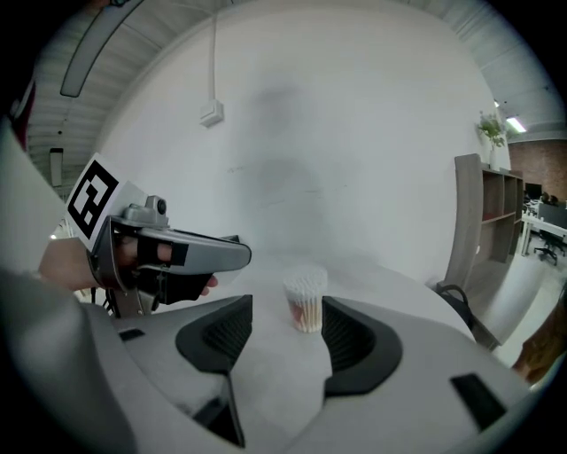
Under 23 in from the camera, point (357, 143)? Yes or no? Yes.
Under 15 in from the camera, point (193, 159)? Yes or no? No.
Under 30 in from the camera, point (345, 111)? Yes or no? Yes.
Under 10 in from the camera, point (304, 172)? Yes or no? No.
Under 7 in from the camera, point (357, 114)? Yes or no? No.
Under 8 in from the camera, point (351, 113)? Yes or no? No.
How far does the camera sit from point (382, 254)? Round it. Approx. 17 in.
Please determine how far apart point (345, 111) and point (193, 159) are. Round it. Approx. 24 in.
